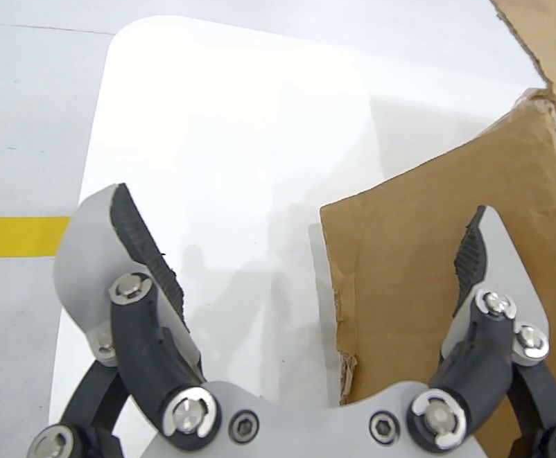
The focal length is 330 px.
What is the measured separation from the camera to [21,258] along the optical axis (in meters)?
0.807

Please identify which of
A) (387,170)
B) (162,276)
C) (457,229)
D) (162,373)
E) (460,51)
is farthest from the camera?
(460,51)

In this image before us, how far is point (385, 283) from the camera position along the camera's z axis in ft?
0.549

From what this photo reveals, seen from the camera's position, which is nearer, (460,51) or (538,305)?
(538,305)

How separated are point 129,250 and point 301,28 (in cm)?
134.7

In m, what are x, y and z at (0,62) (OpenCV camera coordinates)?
(-0.781, -0.462, 0.919)

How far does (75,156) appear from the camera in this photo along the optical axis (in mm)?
896

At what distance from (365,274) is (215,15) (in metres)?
1.249

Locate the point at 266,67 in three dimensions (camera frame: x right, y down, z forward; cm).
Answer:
(-1.1, -13.9, 27.7)

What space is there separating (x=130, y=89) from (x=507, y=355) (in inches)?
10.53

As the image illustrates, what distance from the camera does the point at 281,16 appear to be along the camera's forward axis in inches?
46.65

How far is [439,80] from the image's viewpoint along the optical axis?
32.8cm

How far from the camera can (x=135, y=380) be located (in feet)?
0.233

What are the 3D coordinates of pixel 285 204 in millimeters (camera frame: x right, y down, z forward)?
(6, -18, 245)

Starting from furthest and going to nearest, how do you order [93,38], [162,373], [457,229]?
[93,38] → [457,229] → [162,373]

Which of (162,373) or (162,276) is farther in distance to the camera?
(162,276)

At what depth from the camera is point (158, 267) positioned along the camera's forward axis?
97 millimetres

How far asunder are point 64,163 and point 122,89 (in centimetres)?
78.4

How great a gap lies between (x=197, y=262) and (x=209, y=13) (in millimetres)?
1207

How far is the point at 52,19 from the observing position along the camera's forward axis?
0.991 metres

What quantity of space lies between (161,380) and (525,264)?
112 millimetres

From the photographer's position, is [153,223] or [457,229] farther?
[153,223]

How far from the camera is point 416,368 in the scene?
14.4 cm
